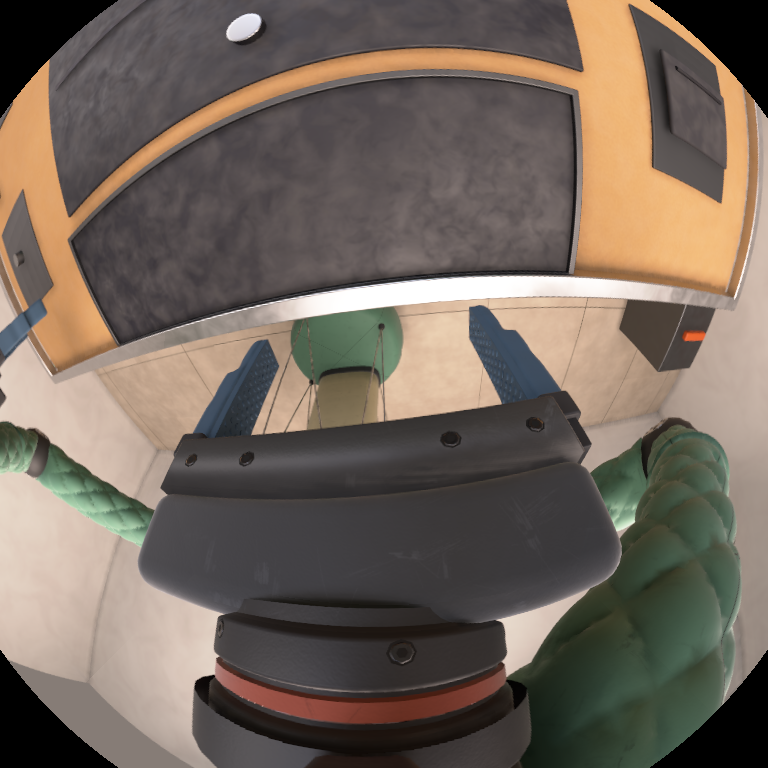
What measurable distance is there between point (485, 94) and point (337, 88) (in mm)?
186

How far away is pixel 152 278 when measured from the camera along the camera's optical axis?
37.3 cm

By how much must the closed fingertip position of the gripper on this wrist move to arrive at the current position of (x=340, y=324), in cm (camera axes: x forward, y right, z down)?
(97.7, -16.9, -21.8)

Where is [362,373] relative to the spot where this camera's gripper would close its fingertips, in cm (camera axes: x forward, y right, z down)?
(108.6, -8.6, -2.0)

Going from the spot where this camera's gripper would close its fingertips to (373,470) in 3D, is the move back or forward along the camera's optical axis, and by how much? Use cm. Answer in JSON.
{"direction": "back", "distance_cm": 9.3}

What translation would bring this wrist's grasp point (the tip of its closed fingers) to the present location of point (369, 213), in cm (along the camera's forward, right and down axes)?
(18.1, -1.1, -20.4)

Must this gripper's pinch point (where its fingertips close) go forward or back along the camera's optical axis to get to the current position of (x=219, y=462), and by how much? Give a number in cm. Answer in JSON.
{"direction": "back", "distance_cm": 8.6}

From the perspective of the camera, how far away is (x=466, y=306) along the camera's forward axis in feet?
4.220

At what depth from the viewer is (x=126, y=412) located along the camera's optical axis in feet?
6.446

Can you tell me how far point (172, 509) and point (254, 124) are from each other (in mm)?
434

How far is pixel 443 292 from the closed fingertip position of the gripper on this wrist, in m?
0.278

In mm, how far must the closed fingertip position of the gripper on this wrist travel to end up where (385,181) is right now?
281

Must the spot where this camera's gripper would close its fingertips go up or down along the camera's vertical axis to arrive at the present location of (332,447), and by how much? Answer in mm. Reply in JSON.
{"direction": "down", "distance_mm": 41}

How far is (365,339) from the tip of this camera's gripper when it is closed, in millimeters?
1039

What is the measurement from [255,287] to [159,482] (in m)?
2.816

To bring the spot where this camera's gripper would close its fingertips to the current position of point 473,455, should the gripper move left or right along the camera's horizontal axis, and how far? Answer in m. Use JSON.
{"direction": "right", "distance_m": 0.028}

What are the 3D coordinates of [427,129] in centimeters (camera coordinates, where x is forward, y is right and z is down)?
(24.8, 5.5, -32.0)

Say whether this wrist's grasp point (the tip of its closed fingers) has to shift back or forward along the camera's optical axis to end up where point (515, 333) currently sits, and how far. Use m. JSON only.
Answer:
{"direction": "back", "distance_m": 0.038}

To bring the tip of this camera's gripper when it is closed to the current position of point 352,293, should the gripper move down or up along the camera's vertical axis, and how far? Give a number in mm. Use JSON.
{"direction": "up", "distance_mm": 106}

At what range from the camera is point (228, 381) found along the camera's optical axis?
4.66 inches
